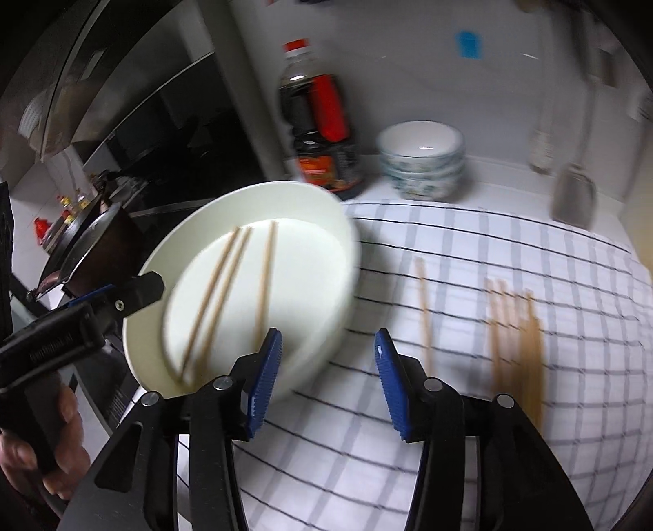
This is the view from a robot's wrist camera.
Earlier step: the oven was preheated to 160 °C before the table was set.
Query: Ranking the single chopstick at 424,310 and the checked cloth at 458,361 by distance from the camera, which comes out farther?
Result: the single chopstick
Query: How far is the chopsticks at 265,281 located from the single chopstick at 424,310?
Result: 18.0 centimetres
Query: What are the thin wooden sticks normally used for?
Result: They are normally used for picking up and eating food.
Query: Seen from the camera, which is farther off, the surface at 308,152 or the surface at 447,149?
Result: the surface at 308,152
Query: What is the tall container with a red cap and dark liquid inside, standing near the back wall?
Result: Bottle
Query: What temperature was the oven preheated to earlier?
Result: 160 °C
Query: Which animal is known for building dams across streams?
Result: The beaver
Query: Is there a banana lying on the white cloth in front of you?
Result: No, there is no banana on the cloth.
